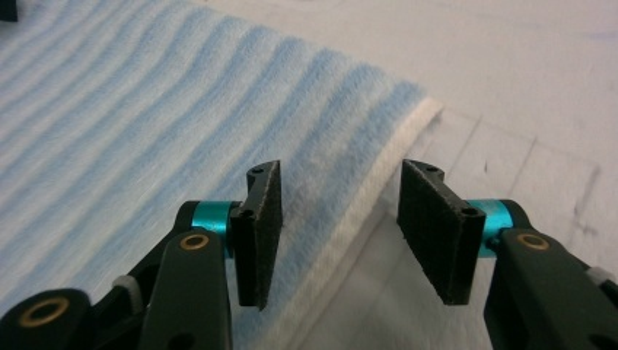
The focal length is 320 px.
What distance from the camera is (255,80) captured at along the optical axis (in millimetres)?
130

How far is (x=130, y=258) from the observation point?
11.2 centimetres

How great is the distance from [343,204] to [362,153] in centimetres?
1.6

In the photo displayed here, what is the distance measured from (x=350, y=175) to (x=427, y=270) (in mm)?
33

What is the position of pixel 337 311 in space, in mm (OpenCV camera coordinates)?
(9, 42, 97)

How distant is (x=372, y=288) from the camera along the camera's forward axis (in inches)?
3.87

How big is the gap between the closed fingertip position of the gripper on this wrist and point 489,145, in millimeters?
60

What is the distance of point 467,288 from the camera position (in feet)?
0.219

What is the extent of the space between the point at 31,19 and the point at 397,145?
25.6cm

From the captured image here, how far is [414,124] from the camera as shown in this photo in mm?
102

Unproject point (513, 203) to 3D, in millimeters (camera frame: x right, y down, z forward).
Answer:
(48, 7, 73)

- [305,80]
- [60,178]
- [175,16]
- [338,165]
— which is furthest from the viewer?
[175,16]

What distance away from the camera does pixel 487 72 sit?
0.429 feet

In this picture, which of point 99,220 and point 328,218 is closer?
point 328,218

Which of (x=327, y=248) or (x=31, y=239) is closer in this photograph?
(x=327, y=248)

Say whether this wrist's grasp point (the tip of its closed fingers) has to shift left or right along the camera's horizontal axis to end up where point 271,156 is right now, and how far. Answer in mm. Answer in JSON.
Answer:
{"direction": "left", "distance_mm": 21}

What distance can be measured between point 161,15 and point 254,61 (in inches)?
3.56

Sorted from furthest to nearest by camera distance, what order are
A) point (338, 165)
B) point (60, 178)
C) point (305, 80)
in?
point (60, 178) → point (305, 80) → point (338, 165)

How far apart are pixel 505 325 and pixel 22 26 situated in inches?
11.60

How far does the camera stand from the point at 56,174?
5.54 inches

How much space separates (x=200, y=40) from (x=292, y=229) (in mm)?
123

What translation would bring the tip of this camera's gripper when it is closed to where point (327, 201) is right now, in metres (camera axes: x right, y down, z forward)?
(-0.003, 0.002, -0.017)

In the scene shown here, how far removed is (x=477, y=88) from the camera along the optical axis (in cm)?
12.8

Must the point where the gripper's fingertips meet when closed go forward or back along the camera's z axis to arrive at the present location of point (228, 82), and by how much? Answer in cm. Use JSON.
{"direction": "forward", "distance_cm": 3.2}

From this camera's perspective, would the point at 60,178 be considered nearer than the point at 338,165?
No

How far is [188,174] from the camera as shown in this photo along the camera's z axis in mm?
117

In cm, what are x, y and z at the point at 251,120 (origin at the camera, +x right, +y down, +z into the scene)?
(-2.1, -2.0, 11.8)
